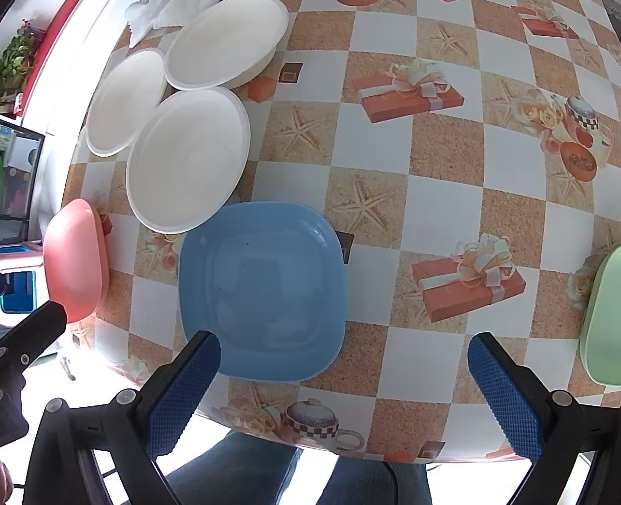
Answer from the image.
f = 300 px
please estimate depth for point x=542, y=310 Close to 21.2 cm.
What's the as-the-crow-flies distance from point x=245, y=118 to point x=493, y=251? It's about 23.1 cm.
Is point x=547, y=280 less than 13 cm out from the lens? No
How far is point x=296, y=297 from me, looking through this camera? About 24.3 cm.
